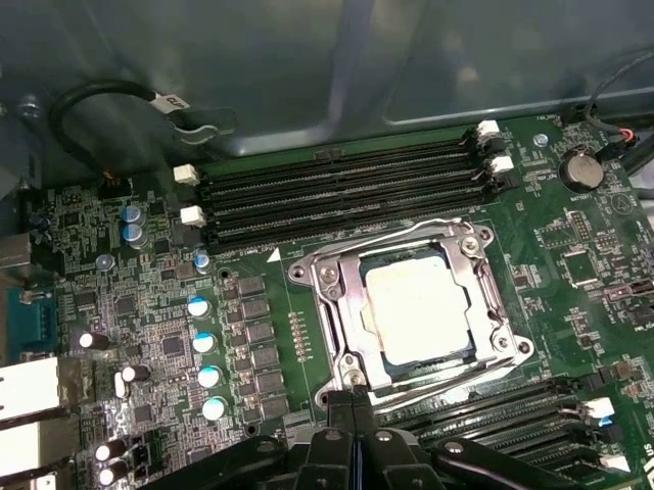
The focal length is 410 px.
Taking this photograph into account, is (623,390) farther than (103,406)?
Yes

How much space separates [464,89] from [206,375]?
172 mm

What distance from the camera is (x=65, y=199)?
18.3 cm

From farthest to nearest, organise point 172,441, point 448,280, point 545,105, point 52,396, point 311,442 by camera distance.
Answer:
point 545,105 → point 448,280 → point 172,441 → point 52,396 → point 311,442

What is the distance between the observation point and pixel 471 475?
0.10 metres

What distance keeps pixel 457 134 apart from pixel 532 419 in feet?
0.47

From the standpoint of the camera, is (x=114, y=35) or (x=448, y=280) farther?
(x=448, y=280)

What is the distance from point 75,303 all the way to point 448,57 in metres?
0.19

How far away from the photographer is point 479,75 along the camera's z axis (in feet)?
0.60

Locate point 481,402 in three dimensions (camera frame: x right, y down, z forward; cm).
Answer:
(6.7, 6.6, 17.3)

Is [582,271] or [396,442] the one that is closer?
[396,442]

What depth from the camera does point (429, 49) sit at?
0.524 ft

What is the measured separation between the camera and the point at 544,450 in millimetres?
168

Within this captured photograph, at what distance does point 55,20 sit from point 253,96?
0.231 feet

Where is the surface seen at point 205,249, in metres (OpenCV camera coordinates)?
(-0.052, 0.000, 0.177)

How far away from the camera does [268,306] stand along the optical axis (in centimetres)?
17.6

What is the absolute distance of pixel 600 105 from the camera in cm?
23.6

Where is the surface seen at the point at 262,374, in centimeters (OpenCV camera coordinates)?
(-2.5, 5.1, 16.4)

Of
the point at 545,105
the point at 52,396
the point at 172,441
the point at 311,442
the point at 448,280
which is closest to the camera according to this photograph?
the point at 311,442

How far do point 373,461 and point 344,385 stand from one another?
0.07 m

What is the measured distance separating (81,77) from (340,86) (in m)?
0.10

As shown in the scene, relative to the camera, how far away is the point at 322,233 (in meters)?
0.19

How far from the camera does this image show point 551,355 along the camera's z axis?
187mm
